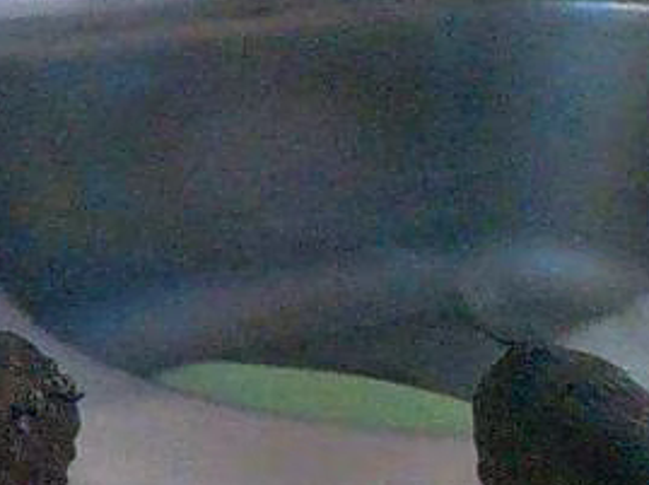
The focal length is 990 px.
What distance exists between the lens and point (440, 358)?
22.43 inches

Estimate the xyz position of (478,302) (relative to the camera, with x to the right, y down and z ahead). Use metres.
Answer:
(0.093, 0.039, 0.619)

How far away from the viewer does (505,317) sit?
23.99 inches

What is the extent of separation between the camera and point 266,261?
1.882 ft

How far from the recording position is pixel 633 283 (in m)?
0.620

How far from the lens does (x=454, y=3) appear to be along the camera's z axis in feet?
1.948

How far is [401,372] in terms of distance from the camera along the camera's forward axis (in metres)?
0.551

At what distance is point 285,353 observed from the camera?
54.7cm

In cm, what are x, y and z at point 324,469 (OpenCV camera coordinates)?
(0.0, 4.0, 17.1)

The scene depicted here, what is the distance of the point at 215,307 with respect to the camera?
549 mm

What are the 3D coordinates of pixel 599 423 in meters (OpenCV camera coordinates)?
(0.023, 0.016, 0.087)

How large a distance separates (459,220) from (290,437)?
18.47 inches

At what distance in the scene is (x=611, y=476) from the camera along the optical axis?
8.1 centimetres

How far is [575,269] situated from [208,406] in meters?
0.481
